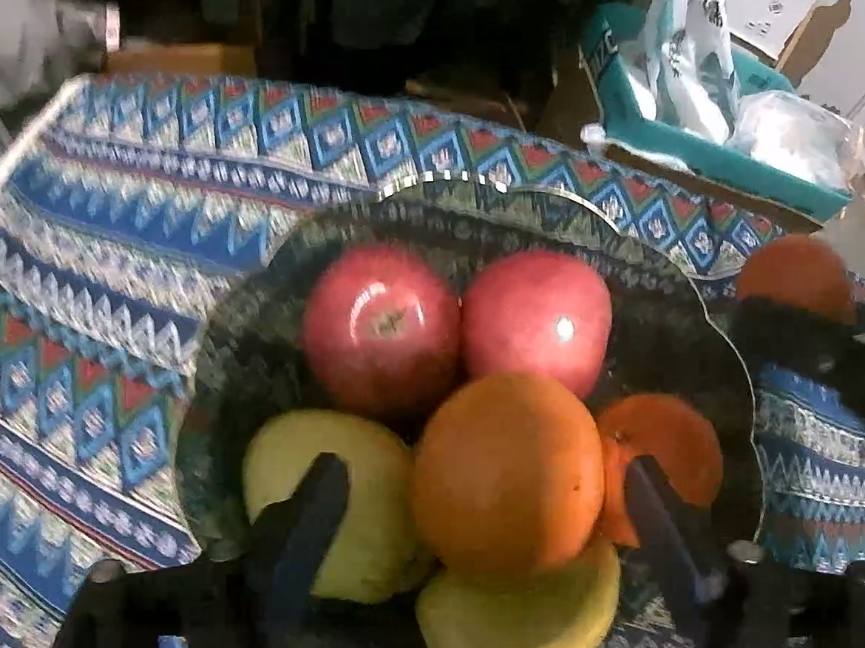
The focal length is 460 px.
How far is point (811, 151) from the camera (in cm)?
43.2
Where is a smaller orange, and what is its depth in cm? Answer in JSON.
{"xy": [661, 425], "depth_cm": 16.9}
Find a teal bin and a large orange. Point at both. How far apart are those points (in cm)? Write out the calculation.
Teal bin: pixel (616, 22), depth: about 44.8 cm
Large orange: pixel (509, 482), depth: about 11.3 cm
Offset in the image plane: about 45.9 cm
Depth offset = 44.8 - 11.3 = 33.5 cm
Straight-line distance = sqrt(offset in the image plane^2 + depth offset^2) = sqrt(45.9^2 + 33.5^2) = 56.8 cm
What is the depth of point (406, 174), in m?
0.256
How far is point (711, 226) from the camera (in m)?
0.282
